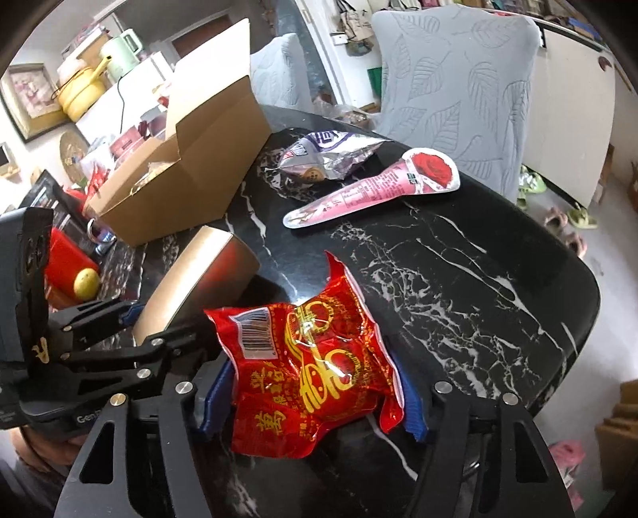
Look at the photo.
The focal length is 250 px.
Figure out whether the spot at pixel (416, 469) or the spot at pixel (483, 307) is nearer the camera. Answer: The spot at pixel (416, 469).
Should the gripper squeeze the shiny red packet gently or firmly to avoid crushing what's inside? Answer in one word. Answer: Gently
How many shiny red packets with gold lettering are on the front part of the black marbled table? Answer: Just one
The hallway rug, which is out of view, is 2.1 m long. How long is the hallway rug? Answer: 2.1 m
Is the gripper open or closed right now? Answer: It's open
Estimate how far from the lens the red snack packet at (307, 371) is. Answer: 9 cm.
